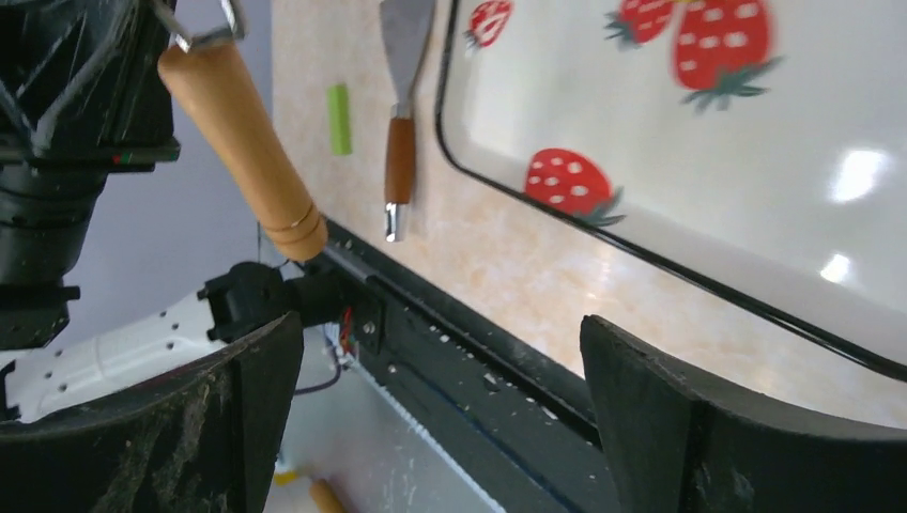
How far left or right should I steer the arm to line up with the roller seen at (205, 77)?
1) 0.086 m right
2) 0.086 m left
2
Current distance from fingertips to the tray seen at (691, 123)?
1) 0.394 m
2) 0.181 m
2
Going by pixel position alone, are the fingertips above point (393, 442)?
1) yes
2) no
1
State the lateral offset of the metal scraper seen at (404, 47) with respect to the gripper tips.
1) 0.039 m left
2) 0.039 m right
1
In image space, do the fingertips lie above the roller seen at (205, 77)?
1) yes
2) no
2
